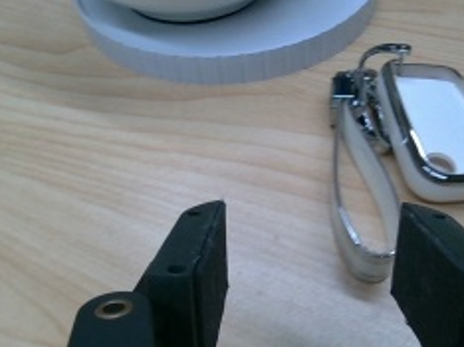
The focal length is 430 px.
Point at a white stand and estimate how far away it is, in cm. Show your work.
Pixel: (304, 18)
Opposite edges: (90, 33), (359, 33)
Size in the image = 359 - 90 = 269 px
True size ~ 13.4 cm
Distance from the camera = focal length * true size / size in the image = 430 * 13.4 / 269 = 21.4 cm
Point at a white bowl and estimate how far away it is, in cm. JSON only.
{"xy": [177, 6], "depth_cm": 18.6}
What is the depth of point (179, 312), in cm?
7.1
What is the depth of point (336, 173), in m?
0.164
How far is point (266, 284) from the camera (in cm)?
14.6
